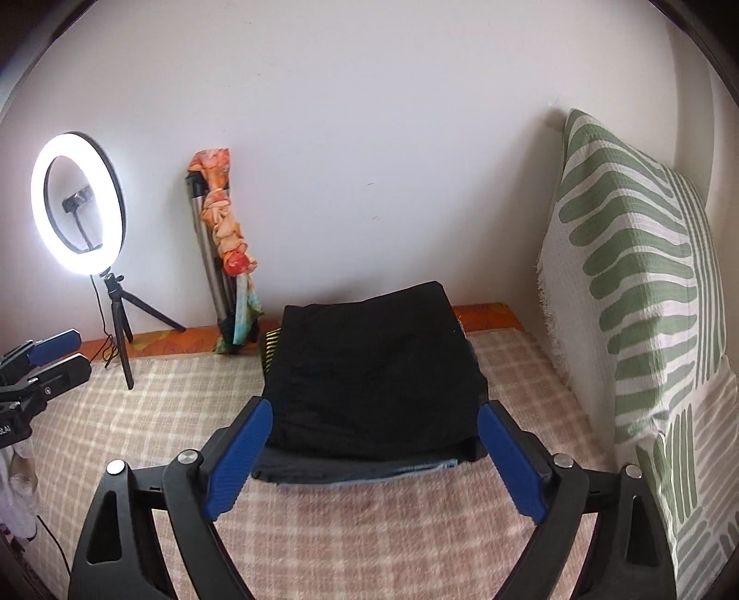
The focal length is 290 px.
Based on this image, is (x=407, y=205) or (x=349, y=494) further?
(x=407, y=205)

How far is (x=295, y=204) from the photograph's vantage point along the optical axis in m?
0.392

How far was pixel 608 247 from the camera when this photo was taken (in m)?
0.292

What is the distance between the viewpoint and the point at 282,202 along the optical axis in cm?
38.7

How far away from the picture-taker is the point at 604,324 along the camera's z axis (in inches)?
12.44

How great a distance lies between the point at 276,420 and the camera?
26.5 cm

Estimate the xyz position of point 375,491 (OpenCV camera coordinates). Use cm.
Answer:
(0.7, 19.5, 28.3)

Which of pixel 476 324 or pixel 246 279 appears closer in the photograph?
pixel 246 279

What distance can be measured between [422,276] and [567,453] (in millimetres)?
380

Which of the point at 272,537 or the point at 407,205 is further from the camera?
the point at 407,205

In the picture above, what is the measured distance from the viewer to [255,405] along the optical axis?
9.9cm

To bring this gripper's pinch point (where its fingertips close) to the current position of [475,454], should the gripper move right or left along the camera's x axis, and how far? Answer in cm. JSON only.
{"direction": "right", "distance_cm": 9.8}

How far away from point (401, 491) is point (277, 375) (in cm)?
19.4

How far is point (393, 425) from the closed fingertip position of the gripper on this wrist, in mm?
141

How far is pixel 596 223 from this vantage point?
0.987 ft

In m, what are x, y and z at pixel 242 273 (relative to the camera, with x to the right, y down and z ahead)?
(-0.180, -0.066, 0.370)

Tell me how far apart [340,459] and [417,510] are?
0.111 m

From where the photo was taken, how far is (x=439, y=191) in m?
0.400

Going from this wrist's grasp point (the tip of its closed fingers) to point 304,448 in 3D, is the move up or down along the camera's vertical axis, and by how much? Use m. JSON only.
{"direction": "down", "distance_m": 0.089}

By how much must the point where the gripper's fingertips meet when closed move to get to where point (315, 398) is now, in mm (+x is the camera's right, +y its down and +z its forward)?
(-58, 44, 156)

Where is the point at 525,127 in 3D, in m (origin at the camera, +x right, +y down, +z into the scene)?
(0.247, -0.307, 0.325)

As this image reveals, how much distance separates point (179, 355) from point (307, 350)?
30.1cm

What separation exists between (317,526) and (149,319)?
1.775 ft

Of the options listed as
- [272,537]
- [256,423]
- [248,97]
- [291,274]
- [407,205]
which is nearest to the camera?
[256,423]

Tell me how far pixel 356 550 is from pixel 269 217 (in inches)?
18.04

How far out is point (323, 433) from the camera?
25.7 cm

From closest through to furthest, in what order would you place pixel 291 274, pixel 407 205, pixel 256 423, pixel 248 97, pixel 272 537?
pixel 256 423 → pixel 272 537 → pixel 248 97 → pixel 407 205 → pixel 291 274
